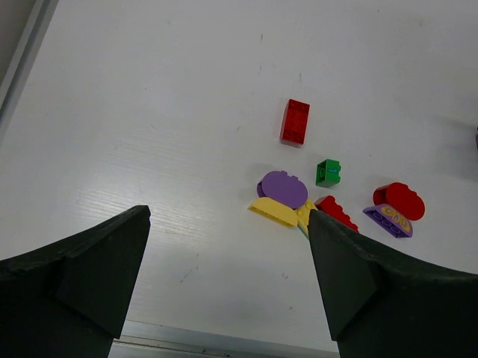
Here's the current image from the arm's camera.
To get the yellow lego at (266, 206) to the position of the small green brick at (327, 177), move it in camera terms 84 mm to the right, 38 mm up and 22 mm forward.
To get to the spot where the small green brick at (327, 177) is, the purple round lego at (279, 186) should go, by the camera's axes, 66 mm to the right, 13 mm up and 15 mm forward.
